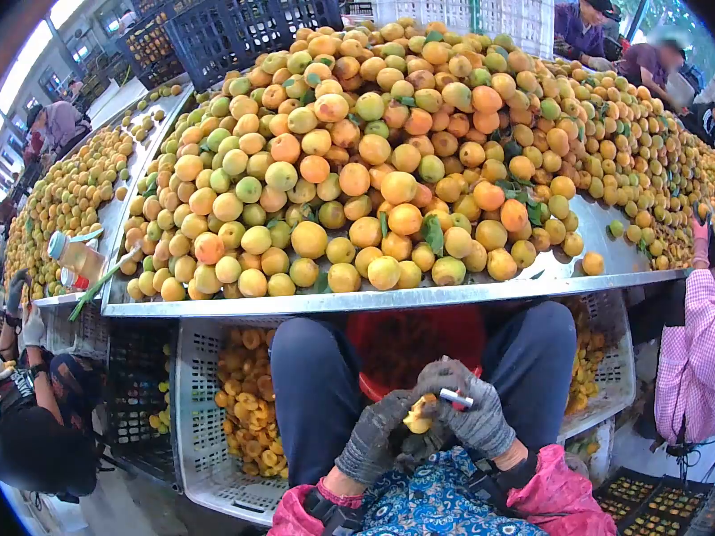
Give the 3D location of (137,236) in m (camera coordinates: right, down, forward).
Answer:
(-0.482, -0.077, 0.459)

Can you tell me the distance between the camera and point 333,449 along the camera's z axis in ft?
1.018

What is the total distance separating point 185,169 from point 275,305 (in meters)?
0.305

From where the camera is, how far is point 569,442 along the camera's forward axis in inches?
20.66

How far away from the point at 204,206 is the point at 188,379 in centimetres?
45.8

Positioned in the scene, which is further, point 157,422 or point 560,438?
point 157,422

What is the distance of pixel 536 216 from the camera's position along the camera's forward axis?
414 millimetres

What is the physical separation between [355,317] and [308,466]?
13.68 inches

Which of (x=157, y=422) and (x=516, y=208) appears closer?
(x=516, y=208)

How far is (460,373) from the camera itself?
0.968 ft

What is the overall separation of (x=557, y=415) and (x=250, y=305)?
0.504 metres

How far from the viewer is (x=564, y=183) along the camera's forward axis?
0.405 meters

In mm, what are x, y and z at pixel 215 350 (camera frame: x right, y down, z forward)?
(-429, 241, 722)

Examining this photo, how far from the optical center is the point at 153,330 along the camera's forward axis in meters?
0.791

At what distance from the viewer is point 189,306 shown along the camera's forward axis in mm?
412

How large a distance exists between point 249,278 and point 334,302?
0.446 feet

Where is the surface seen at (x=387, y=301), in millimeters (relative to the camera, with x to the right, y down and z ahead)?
(41, 46, 375)

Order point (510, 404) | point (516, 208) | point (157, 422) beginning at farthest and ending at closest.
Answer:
1. point (157, 422)
2. point (516, 208)
3. point (510, 404)

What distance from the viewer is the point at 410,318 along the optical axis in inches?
29.55

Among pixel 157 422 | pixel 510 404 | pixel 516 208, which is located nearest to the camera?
pixel 510 404

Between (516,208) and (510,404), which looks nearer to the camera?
(510,404)

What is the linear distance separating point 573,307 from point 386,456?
0.732m

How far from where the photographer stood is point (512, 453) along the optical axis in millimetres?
239
